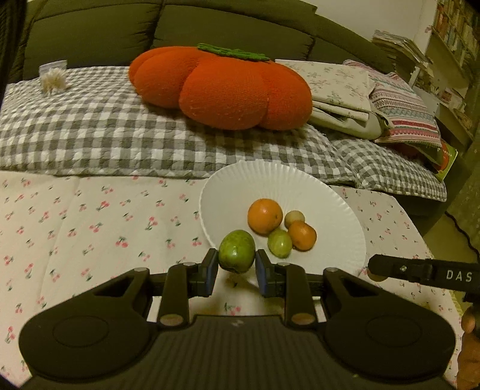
What's the minimum gripper opening that fits around the green fruit at pixel x=237, y=247?
=> approximately 1.0 inches
Find the distance between the green fruit at pixel x=237, y=247 and the camera.
=> approximately 5.9 inches
Give me the depth of the white ribbed plate at pixel x=227, y=195.
=> approximately 10.9 inches
Roughly how far is the orange pumpkin cushion at pixel x=227, y=92 from the green fruit at pixel x=237, y=247 in the actual scene?
=> approximately 8.8 inches
